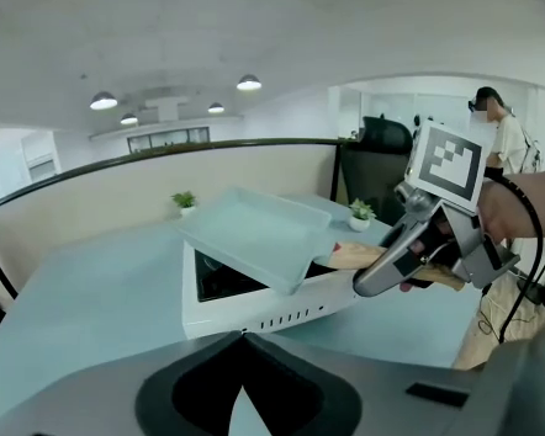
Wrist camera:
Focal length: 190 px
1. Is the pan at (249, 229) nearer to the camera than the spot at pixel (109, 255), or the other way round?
the pan at (249, 229)
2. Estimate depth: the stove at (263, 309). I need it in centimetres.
21.7 cm
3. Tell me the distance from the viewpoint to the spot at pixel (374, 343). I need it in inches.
9.7 in
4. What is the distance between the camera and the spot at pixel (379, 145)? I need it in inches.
38.0 in
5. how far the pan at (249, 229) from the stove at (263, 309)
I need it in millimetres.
138 mm
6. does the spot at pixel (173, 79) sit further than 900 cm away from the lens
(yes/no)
no
